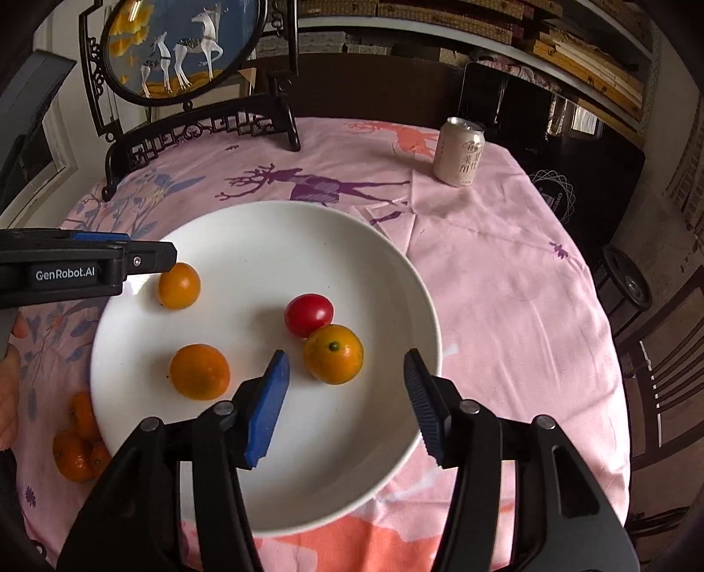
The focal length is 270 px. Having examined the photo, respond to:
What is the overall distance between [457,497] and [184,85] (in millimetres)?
559

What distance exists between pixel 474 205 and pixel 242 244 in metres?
0.266

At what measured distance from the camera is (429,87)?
2.540ft

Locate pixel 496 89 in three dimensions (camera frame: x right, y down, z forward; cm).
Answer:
(151.9, -203.3, 190.2)

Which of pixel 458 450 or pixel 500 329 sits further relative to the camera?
pixel 500 329

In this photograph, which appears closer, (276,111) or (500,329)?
(500,329)

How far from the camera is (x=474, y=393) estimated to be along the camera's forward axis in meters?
0.164

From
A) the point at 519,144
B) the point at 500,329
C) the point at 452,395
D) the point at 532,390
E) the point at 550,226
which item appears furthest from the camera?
the point at 519,144

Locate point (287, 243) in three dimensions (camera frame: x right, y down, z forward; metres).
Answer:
(-0.053, -0.039, 0.234)

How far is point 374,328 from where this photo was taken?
18.8 cm

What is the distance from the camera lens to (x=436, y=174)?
0.350m

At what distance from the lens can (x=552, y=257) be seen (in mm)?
246

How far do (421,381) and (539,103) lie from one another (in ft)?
9.081

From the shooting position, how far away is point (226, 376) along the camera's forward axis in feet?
0.477

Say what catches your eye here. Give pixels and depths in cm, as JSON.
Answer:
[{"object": "red tomato", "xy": [307, 315], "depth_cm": 17.0}, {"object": "drink can", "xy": [459, 152], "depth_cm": 30.3}, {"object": "white plate", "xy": [263, 246], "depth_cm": 23.3}, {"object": "green-stemmed orange", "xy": [334, 354], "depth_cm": 14.3}]

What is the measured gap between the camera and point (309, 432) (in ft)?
0.478

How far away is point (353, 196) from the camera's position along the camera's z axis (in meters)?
0.302

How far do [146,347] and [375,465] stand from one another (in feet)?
0.615
